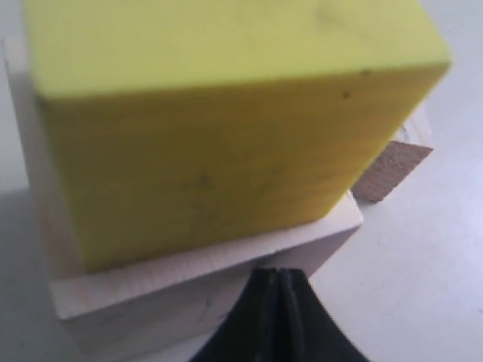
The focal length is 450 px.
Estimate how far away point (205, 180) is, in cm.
7.6
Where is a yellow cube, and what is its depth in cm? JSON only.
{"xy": [212, 111], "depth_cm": 6.0}
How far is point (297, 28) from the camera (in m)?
0.066
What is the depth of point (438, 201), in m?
0.238
